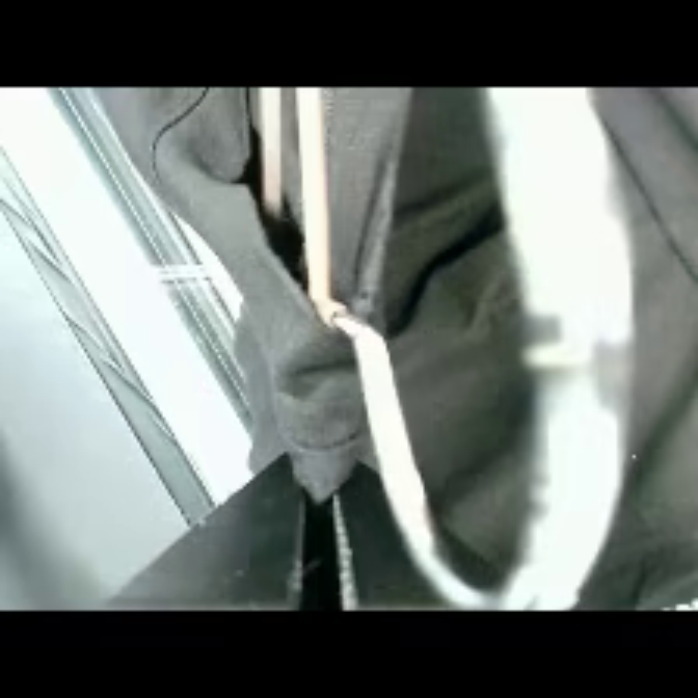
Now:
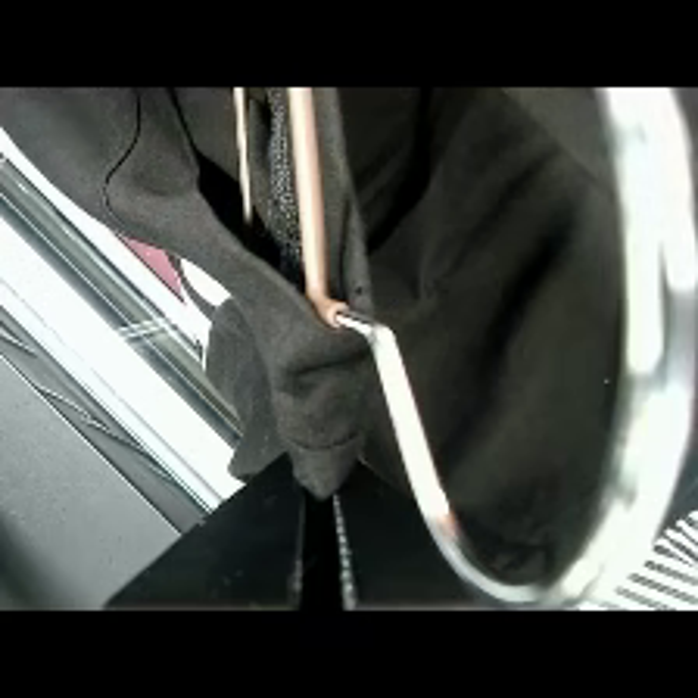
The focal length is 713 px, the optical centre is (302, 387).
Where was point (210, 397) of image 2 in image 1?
[234, 364]
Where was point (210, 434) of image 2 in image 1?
[224, 401]
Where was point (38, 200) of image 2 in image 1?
[108, 122]
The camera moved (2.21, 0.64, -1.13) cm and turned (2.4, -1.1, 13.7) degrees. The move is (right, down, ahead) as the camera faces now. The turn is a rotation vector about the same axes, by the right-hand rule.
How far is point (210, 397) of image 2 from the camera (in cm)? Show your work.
Match in image 1: (234, 364)
Lens distortion: small
Without the rotation = (234, 364) rotated by (-2.4, 1.1, -13.7) degrees = (248, 409)
Shift in x = 248 - 210 = 38 px
Pixels from centre = 248 - 302 = -54 px
Depth = (focal length * move right - pixels from centre * move ahead) / shift = (713 * 2.21 - (-54) * (-1.13)) / 38 = (1575.73 - 61.02) / 38 = 1514.71 / 38 = 39.9 cm
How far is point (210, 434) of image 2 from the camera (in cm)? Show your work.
Match in image 1: (224, 401)
Lens distortion: small
Without the rotation = (224, 401) rotated by (-2.4, 1.1, -13.7) degrees = (247, 447)
Shift in x = 247 - 210 = 37 px
Pixels from centre = 247 - 302 = -55 px
Depth = (focal length * move right - pixels from centre * move ahead) / shift = (713 * 2.21 - (-55) * (-1.13)) / 37 = (1575.73 - 62.15) / 37 = 1513.58 / 37 = 40.9 cm
